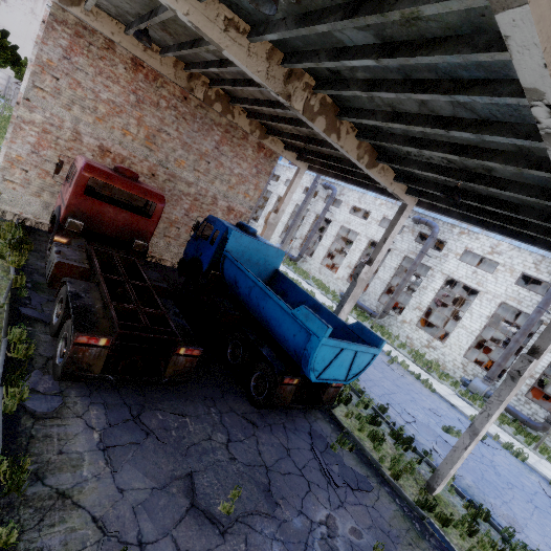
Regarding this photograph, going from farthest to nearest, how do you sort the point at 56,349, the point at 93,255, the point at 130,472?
the point at 93,255 → the point at 56,349 → the point at 130,472

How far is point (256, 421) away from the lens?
28.9 ft

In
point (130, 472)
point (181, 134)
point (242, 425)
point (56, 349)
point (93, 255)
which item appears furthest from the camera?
point (181, 134)

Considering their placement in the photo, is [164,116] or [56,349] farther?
[164,116]

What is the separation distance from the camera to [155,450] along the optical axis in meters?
6.33

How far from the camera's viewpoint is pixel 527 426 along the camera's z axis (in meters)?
22.0

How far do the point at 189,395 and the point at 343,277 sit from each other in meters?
30.2

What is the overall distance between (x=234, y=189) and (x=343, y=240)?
152 ft

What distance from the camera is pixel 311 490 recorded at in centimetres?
754

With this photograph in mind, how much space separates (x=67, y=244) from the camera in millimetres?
10537

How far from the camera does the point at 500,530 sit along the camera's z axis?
9707 mm

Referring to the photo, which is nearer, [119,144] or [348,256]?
[119,144]

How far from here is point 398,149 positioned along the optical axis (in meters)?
9.98

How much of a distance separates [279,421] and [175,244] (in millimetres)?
10764

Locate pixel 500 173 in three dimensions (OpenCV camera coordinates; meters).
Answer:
(5.23, -2.37, 8.04)

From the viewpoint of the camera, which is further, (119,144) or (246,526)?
(119,144)

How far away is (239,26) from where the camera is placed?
723 cm

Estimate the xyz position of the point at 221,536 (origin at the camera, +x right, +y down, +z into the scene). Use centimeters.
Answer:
(-91, 439, 550)

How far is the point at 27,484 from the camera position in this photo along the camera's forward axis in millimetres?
4498

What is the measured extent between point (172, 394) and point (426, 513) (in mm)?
7445

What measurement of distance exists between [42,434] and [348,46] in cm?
886

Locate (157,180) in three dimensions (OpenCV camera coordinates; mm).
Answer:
(-5356, -4275, 15131)

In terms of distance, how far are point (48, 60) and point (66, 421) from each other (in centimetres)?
1216
